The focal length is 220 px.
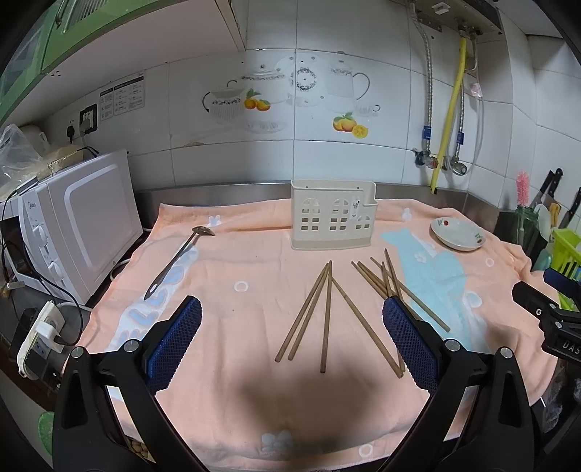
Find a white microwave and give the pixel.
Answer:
[76, 221]

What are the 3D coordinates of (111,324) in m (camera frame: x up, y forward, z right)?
(-0.154, 0.266, -0.310)

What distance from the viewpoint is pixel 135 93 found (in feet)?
1.32

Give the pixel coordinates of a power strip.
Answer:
(42, 348)

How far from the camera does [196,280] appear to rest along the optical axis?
38.4 cm

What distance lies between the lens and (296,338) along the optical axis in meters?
0.29

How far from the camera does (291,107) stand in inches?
19.38

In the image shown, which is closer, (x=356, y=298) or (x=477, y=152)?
(x=356, y=298)

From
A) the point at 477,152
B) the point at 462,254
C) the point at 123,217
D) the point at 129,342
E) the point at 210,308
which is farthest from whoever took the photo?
the point at 477,152

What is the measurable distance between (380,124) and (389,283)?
42.0 centimetres

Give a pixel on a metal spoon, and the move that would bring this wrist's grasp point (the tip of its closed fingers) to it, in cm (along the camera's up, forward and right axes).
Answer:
[163,274], offset (-4.4, 25.4, -25.6)

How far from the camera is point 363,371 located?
240mm

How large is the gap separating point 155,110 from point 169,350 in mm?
617

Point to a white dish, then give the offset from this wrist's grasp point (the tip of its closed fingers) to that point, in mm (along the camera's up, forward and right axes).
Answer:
(457, 234), offset (36, 423, 508)

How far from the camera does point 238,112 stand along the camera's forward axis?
484 millimetres

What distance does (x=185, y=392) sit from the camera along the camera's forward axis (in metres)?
0.20

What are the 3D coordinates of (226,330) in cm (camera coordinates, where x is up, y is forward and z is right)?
(-14.0, 29.6, -9.6)

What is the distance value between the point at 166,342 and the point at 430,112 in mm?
709

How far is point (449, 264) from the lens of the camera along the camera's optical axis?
1.446ft

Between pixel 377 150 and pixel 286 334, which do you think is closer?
pixel 286 334

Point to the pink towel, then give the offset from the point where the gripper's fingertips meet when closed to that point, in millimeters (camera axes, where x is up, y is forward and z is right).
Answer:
(236, 381), offset (-145, 96, -69)

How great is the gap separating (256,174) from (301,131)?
160mm

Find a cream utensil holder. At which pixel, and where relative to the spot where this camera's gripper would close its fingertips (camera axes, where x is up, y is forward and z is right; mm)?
(332, 219), offset (66, 339, 85)
